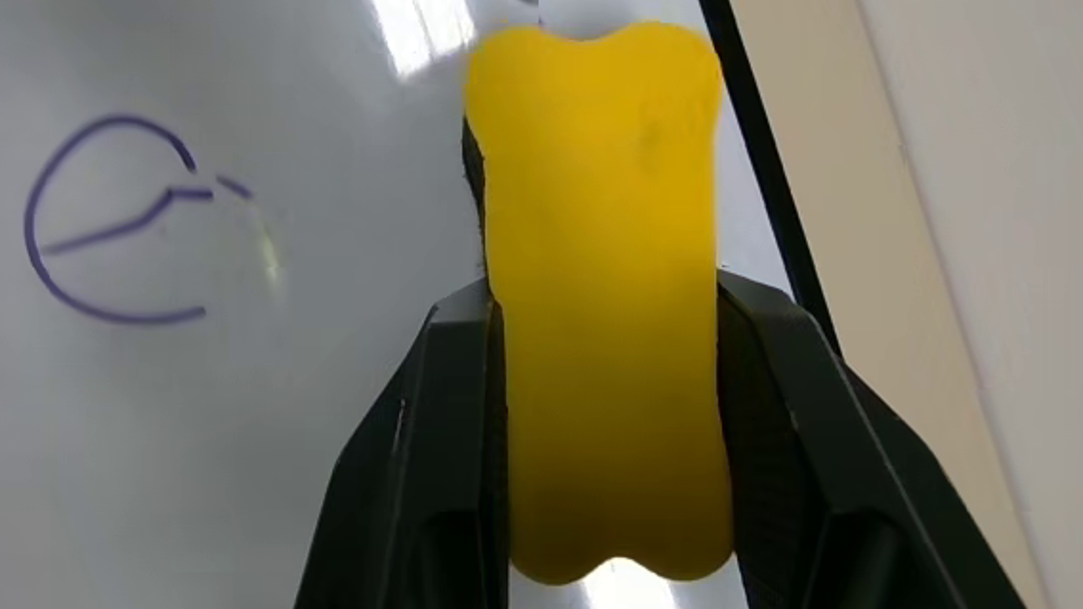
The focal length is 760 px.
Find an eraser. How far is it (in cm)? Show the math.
Position in the image: (596, 335)
Edge pixels: (592, 38), (607, 558)
Size in pixels = √((607 - 592)² + (558 - 38)²) = 520 px
True size ≈ 6.2 cm
Distance = focal length × true size / size in pixels = 760 × 6.2 / 520 = 9.1 cm
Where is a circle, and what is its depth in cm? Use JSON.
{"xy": [121, 228], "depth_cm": 11.0}
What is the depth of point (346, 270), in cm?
11.4
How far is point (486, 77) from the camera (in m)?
0.094
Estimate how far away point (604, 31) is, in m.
0.116
